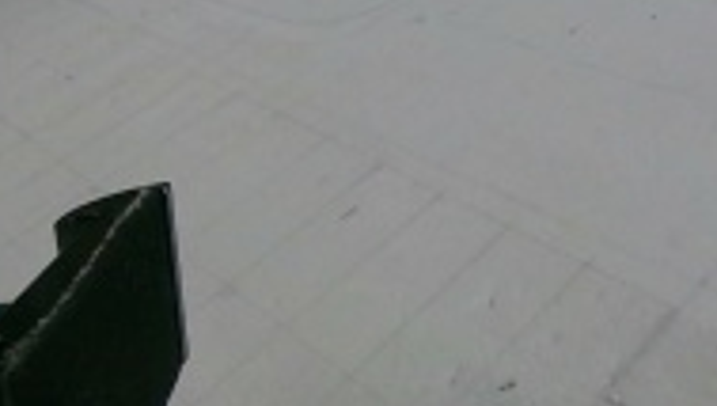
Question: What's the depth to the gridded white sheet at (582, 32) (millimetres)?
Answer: 227 mm

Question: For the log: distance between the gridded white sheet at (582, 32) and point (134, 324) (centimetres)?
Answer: 17.4 cm

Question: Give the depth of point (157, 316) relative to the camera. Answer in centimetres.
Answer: 9.3 cm

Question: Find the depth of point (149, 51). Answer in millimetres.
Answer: 267 mm

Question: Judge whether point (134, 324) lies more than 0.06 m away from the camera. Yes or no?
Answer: Yes

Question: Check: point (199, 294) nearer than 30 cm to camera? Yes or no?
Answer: Yes

